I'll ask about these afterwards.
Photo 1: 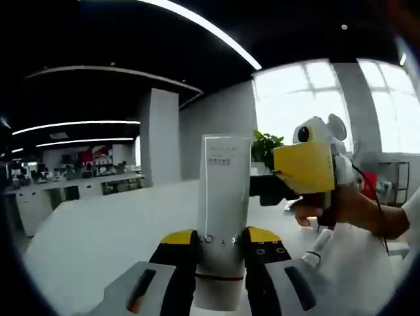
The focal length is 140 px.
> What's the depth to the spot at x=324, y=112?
1.63 metres
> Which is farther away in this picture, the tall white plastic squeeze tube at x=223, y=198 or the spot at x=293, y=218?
the spot at x=293, y=218
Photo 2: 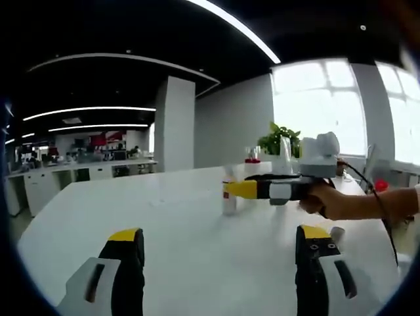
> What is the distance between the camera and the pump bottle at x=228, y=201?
0.32 metres
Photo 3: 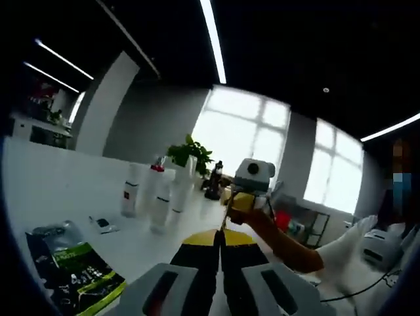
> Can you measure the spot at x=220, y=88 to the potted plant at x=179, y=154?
2.19 metres
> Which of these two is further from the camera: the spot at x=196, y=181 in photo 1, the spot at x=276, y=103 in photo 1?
the spot at x=276, y=103 in photo 1
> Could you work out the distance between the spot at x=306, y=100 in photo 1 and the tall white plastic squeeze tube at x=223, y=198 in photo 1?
2.54 metres
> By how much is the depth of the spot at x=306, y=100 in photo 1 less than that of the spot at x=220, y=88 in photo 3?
0.72 metres
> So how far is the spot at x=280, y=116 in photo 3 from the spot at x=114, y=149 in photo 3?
3.56 metres
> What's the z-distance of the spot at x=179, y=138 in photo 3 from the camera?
2.40 metres
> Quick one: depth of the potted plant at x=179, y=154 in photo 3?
0.96 metres
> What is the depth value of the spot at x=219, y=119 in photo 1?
3.06 metres
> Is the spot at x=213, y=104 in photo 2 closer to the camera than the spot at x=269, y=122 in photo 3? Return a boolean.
false
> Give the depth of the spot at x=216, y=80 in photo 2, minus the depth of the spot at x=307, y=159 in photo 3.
0.56 metres
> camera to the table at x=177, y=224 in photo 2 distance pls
0.28 metres
